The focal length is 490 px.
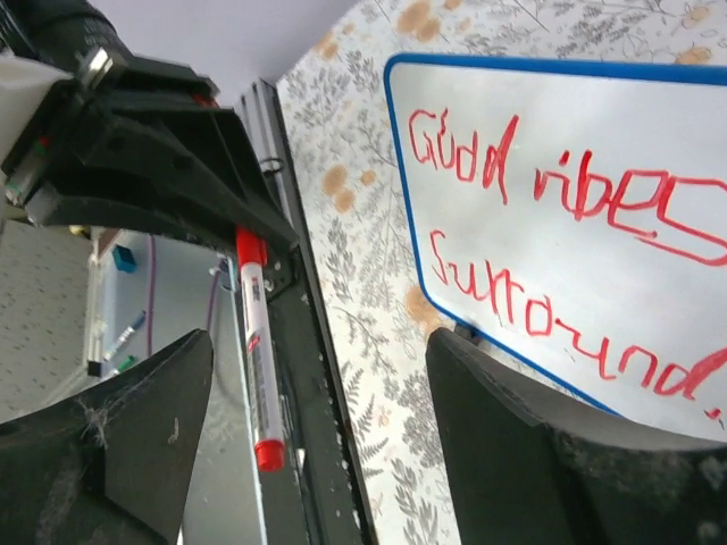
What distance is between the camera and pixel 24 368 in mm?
1945

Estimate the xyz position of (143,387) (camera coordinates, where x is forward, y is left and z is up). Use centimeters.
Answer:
(9.1, 4.2, -2.2)

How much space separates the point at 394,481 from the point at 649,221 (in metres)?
0.302

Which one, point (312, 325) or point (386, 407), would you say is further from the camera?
point (312, 325)

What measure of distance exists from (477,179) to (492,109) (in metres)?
0.049

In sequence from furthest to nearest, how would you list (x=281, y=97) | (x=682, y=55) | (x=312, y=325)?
1. (x=281, y=97)
2. (x=312, y=325)
3. (x=682, y=55)

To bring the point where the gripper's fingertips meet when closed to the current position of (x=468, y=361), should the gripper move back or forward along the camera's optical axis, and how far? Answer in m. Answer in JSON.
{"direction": "back", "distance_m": 0.035}

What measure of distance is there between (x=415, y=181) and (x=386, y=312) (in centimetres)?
16.6

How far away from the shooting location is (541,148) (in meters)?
0.262

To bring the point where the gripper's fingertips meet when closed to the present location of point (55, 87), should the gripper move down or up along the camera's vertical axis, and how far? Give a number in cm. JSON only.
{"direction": "up", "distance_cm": 8.8}

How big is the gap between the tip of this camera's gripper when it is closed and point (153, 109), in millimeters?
125

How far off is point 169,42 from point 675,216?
72.8 cm

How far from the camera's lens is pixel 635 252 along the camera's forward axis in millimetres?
249

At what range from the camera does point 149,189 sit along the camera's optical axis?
8.81 inches

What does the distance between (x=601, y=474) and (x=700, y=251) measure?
0.204m

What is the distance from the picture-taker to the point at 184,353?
0.376 feet

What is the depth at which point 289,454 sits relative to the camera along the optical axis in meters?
0.514

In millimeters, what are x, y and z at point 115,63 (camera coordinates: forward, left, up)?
(175, 92, 78)

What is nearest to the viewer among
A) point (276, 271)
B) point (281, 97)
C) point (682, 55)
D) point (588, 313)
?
point (588, 313)

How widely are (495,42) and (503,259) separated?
29.2 cm

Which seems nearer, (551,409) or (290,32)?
(551,409)

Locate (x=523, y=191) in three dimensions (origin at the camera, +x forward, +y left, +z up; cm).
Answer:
(28.8, -9.0, 4.6)

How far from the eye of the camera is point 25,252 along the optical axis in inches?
84.99

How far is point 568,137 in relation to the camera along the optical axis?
247 mm

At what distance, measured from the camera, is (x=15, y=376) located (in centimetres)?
190.9

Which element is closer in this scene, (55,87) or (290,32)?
(55,87)

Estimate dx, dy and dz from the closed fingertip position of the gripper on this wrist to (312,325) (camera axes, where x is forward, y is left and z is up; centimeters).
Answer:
(40.4, 4.4, -4.0)
